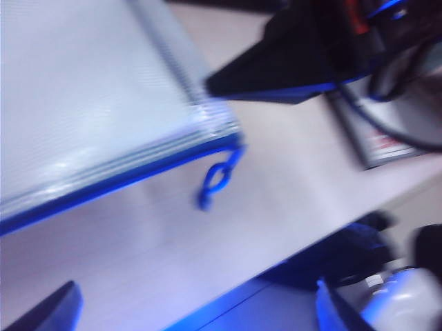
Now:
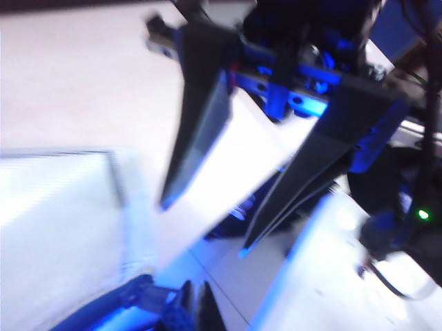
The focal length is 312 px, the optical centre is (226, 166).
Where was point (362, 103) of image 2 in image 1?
moved
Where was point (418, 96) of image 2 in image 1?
moved
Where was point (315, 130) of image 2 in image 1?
moved
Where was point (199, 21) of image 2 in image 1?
moved
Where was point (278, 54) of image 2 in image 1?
moved
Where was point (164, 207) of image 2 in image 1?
moved
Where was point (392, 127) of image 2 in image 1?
moved
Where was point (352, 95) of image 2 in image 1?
moved
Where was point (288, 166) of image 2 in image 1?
moved
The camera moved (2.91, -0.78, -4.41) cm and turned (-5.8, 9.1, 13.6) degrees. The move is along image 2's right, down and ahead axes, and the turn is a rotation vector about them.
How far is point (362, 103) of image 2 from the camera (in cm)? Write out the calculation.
Same point in image 1: it moved, so can't triangulate
Depth by eye: about 12.0 cm
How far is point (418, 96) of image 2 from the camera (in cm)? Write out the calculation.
Same point in image 1: it moved, so can't triangulate
Depth by eye: about 13.1 cm
